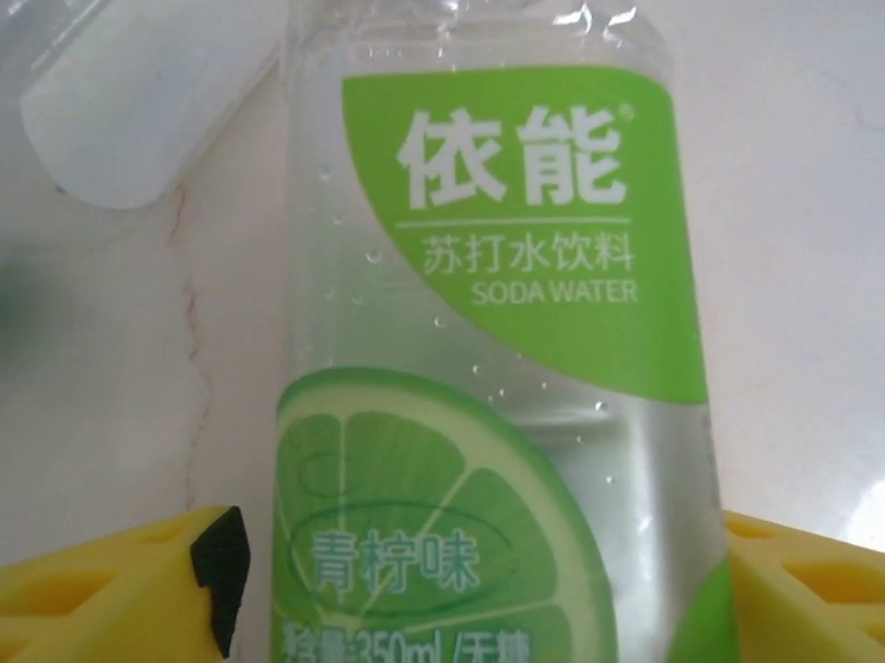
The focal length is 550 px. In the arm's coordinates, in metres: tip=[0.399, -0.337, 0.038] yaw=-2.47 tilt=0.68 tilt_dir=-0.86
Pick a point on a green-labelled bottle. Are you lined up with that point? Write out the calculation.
Green-labelled bottle: at (497, 346)
Spot straight below the gripper: (452, 532)
Offset right in the image ≈ 0.006 m
Offset up in the image ≈ 0.026 m
Image right, in the arm's axes = (cos(yaw), sin(yaw)) = (cos(-2.47), sin(-2.47)) = (-0.783, -0.622)
Image up, in the arm's axes = (-sin(yaw), cos(yaw)) = (0.622, -0.783)
Move = offset right * image right + offset up * image up = 0.006 * (-0.783, -0.622) + 0.026 * (0.622, -0.783) = (0.011, -0.024) m
New position = tip + move = (0.399, -0.337) + (0.011, -0.024) = (0.410, -0.361) m
Distance to move = sqrt(0.011^2 + (-0.024)^2) = 0.026 m
Lined up (within 0.02 m)? 0.026 >= 0.02, so no
